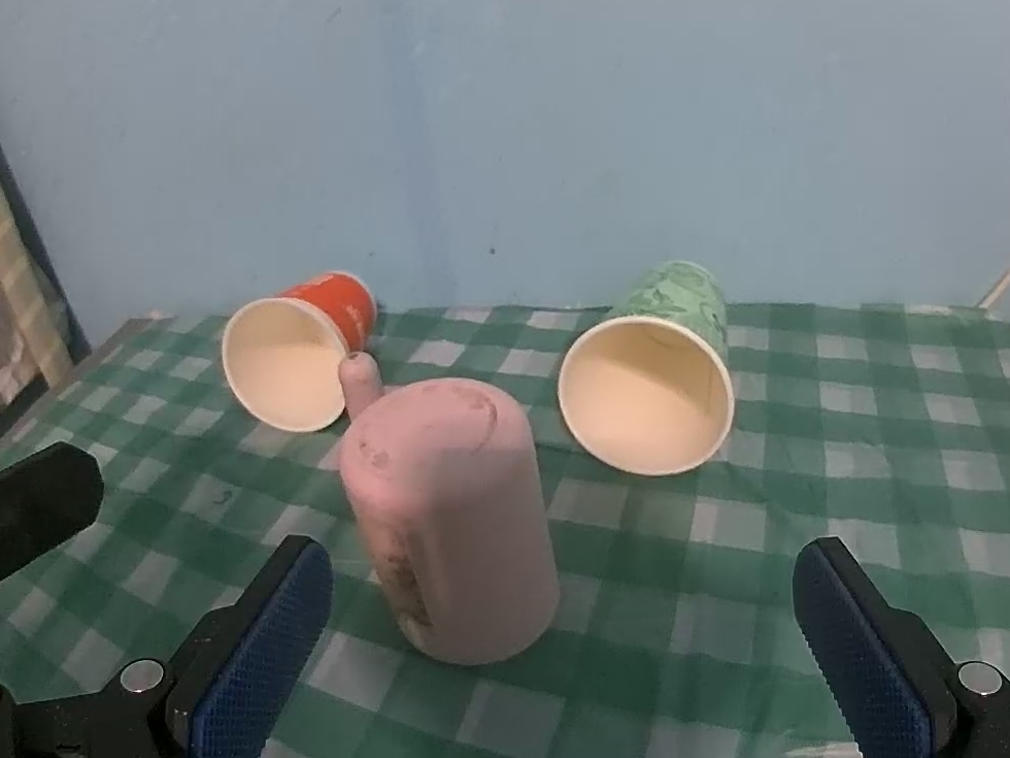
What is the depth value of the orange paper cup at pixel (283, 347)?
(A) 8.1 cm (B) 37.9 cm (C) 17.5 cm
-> (B) 37.9 cm
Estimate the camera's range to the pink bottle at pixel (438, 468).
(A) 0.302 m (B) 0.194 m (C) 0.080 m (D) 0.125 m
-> (B) 0.194 m
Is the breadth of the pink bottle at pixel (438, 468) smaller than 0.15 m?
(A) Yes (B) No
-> (A) Yes
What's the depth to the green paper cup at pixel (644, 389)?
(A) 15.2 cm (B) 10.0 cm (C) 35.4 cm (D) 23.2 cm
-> (C) 35.4 cm
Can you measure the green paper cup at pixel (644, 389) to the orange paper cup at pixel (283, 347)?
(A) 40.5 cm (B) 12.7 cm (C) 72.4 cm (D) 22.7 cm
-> (D) 22.7 cm
